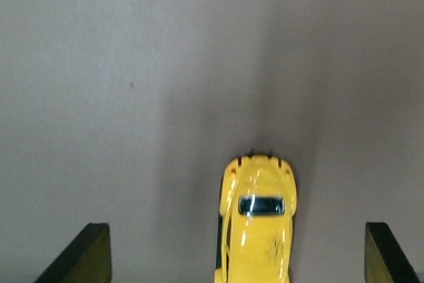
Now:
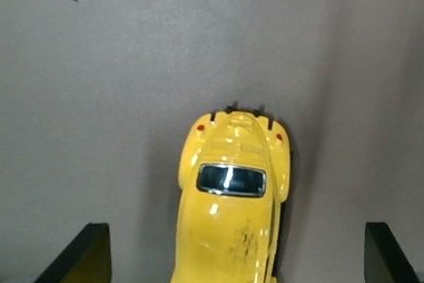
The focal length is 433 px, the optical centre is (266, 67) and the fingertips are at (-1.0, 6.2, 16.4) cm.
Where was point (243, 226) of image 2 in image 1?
[273, 235]
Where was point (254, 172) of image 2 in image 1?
[275, 198]
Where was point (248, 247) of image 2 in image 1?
[277, 249]
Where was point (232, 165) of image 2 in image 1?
[259, 195]
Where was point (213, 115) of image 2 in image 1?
[239, 160]
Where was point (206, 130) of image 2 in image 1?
[237, 173]
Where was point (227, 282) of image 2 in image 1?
[264, 274]
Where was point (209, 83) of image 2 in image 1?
[232, 137]
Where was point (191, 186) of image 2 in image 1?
[234, 212]
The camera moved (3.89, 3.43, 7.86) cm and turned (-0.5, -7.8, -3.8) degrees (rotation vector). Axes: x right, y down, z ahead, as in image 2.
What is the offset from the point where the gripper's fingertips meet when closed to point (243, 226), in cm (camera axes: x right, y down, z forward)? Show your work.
Same point in image 1: (273, 235)
Lens distortion: small
With the camera's turn undone = (273, 235) rotated by (0.5, 7.8, 3.8) degrees = (321, 234)
Parallax in x = 321 - 243 = 78 px
Pixels from centre = 321 - 266 = 55 px
Depth = (focal length * move right - pixels from centre * move ahead) / parallax = (433 * 3.89 - 55 * 7.86) / 78 = (1684.37 - 432.3) / 78 = 1252.07 / 78 = 16.1 cm
Right of the camera = (x - centre x) * depth / focal length = (243 - 266) * 16.1 / 433 = -0.9 cm
Down from the camera = (y - centre y) * depth / focal length = (226 - 67) * 16.1 / 433 = 5.9 cm
Offset = (right, down, depth) - fingertips = (-0.9, 5.9, 16.1) - (-1.0, 6.2, 16.4) = (0.1, -0.3, -0.3) cm
Between the fingers? yes
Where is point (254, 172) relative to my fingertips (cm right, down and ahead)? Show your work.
Same point in image 1: (275, 198)
Lens distortion: small
With the camera's turn undone = (275, 198) rotated by (0.5, 7.8, 3.8) degrees = (326, 198)
Parallax in x = 326 - 254 = 72 px
Pixels from centre = 326 - 266 = 60 px
Depth = (focal length * move right - pixels from centre * move ahead) / parallax = (433 * 3.89 - 60 * 7.86) / 72 = (1684.37 - 471.6) / 72 = 1212.77 / 72 = 16.8 cm
Right of the camera = (x - centre x) * depth / focal length = (254 - 266) * 16.8 / 433 = -0.5 cm
Down from the camera = (y - centre y) * depth / focal length = (172 - 67) * 16.8 / 433 = 4.1 cm
Offset = (right, down, depth) - fingertips = (-0.5, 4.1, 16.8) - (-1.0, 6.2, 16.4) = (0.5, -2.1, 0.4) cm
Between the fingers? no
